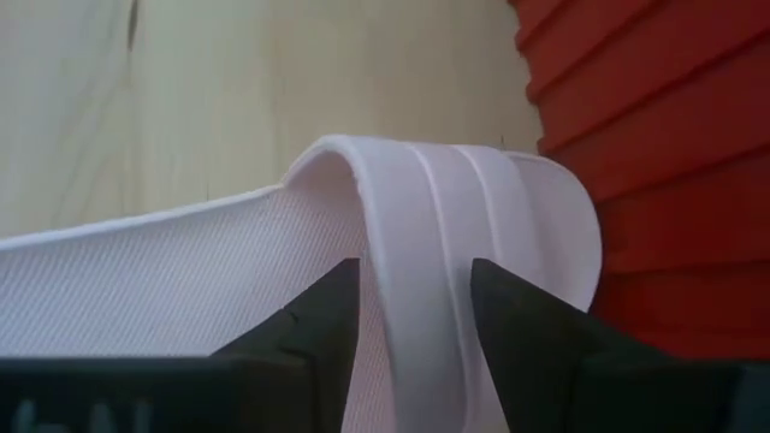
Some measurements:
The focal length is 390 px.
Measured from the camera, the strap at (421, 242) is 4.1 inches away.
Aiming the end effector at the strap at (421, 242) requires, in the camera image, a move up.
